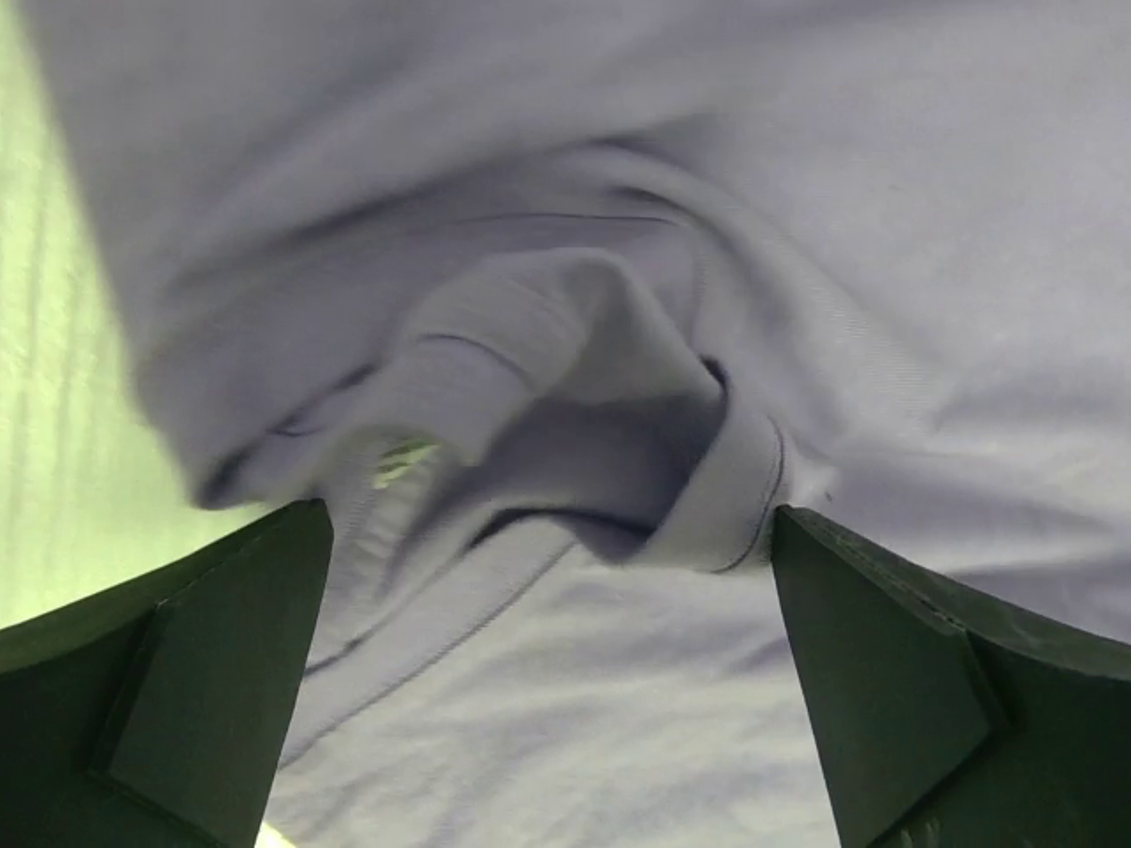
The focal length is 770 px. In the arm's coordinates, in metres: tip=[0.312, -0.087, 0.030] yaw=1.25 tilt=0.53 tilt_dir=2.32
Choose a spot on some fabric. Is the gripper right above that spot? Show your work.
Fabric: at (850, 260)
Spot straight below the gripper: (529, 487)
Error right in the image ≈ 0.074 m
Error up in the image ≈ 0.044 m
Image right, in the arm's axes = (cos(yaw), sin(yaw)) = (cos(1.25), sin(1.25)) = (0.315, 0.949)
Image up, in the arm's axes = (-sin(yaw), cos(yaw)) = (-0.949, 0.315)
Move = error right × image right + error up × image up = 0.074 × (0.315, 0.949) + 0.044 × (-0.949, 0.315) = (-0.018, 0.084) m
Target = tip + move = (0.312, -0.087) + (-0.018, 0.084) = (0.294, -0.003) m
Distance to move = √((-0.018)² + 0.084²) = 0.086 m
Lined up (within 0.02 m)? 0.086 ≥ 0.02, so no
